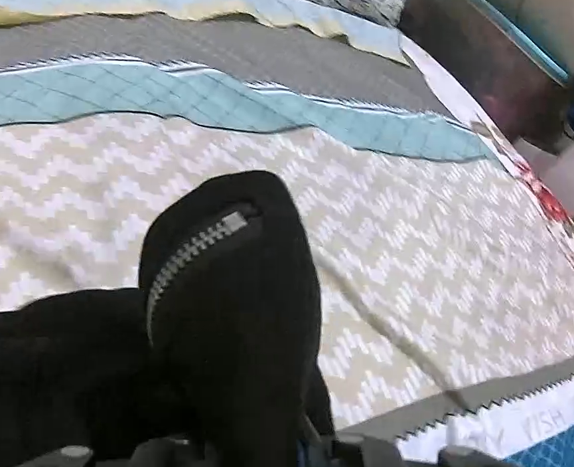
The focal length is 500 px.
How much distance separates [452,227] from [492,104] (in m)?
0.468

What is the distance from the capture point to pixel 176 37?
1.594 ft

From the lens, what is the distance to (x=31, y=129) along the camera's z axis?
1.060 feet

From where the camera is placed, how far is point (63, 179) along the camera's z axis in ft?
0.989

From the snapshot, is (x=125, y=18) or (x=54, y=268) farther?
(x=125, y=18)

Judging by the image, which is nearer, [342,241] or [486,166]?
[342,241]

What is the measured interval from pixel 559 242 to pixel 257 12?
18.97 inches

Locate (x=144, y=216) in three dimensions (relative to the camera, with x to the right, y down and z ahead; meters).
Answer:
(-0.089, -0.012, 0.302)

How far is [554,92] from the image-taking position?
72.6cm

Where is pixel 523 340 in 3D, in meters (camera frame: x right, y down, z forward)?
(0.206, 0.086, 0.387)

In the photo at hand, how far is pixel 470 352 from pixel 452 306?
41 mm

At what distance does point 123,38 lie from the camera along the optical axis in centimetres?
44.5

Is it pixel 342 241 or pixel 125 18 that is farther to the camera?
pixel 125 18

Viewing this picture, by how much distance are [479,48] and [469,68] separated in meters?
0.043

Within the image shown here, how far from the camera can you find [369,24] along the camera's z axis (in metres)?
0.735

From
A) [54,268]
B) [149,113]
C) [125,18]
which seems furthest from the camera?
[125,18]

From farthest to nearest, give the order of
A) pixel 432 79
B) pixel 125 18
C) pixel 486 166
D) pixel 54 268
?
1. pixel 432 79
2. pixel 486 166
3. pixel 125 18
4. pixel 54 268

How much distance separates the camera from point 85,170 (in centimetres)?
31.2

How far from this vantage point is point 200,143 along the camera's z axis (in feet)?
1.243

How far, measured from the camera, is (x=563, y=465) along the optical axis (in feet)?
1.014

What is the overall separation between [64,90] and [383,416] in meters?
0.338

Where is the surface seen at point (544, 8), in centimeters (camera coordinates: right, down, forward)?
(42.7, -38.9, 69.1)

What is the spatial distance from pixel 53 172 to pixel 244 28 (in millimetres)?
354
